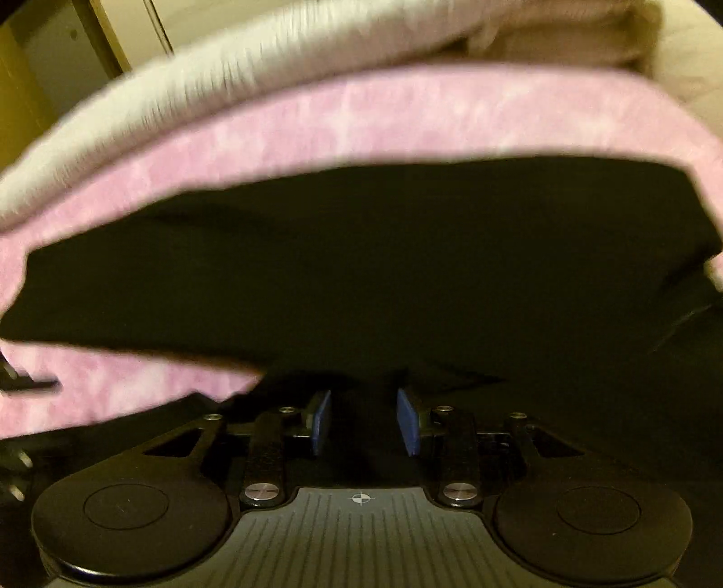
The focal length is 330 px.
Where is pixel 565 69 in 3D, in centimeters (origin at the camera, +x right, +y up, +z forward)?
(39.6, 45.3, 40.7)

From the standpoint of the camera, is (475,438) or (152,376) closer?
(475,438)

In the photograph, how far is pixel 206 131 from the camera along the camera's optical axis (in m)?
0.446

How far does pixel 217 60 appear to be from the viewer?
415 mm

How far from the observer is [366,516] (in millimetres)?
51

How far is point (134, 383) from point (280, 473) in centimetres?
24.1

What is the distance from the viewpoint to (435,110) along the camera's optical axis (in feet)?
1.166

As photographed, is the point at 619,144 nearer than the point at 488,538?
No

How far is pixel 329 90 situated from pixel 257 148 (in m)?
0.166

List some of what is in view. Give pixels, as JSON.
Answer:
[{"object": "trousers", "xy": [362, 272]}]

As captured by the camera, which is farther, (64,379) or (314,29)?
(314,29)

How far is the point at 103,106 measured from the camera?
472 mm

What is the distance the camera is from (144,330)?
0.834ft

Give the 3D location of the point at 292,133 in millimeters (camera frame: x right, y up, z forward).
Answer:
(-76, 229, 380)

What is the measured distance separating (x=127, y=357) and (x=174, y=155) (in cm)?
34.5

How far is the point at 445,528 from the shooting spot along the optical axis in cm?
4.6

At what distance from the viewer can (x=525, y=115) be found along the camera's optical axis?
330 millimetres

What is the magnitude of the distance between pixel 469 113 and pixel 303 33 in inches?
11.46
